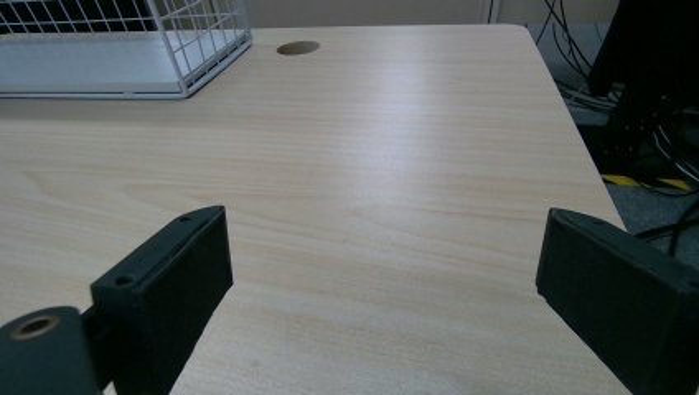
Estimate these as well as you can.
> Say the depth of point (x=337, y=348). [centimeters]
13.5 centimeters
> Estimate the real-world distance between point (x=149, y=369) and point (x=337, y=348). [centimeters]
8.3 centimeters
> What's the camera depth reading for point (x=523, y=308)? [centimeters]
14.1 centimeters
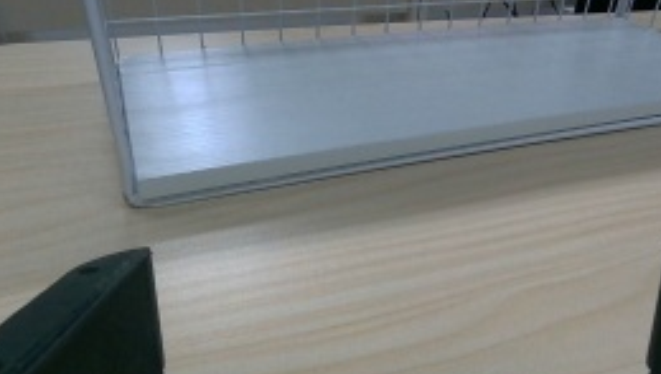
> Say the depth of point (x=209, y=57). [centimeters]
35.0 centimeters
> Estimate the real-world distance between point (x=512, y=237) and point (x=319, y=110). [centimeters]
12.4 centimeters
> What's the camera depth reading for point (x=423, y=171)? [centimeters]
25.8 centimeters
